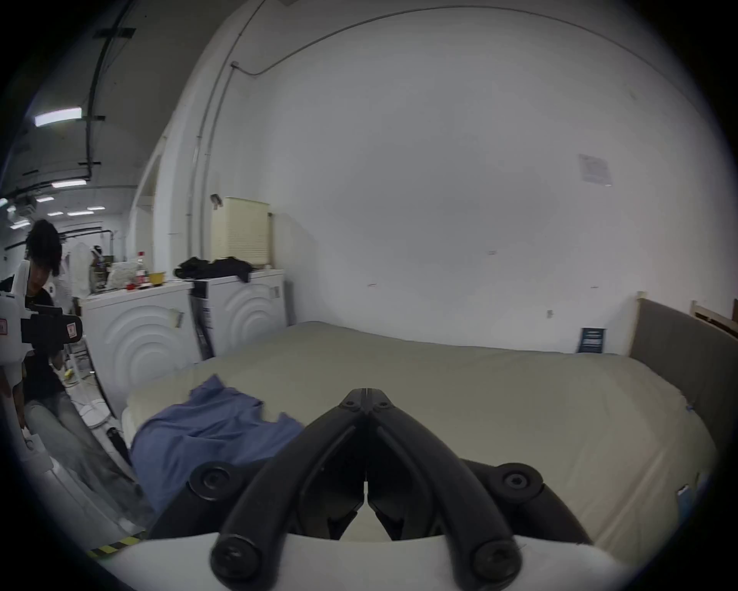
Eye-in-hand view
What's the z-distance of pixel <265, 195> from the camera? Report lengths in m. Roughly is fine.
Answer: Roughly 1.5 metres
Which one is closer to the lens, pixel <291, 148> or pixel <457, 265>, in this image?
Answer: Pixel <457, 265>
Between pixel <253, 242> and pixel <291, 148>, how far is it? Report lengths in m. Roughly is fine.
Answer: Roughly 0.8 metres
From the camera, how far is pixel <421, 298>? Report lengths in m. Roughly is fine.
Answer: Roughly 1.1 metres
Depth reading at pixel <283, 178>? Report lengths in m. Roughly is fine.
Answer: Roughly 1.4 metres
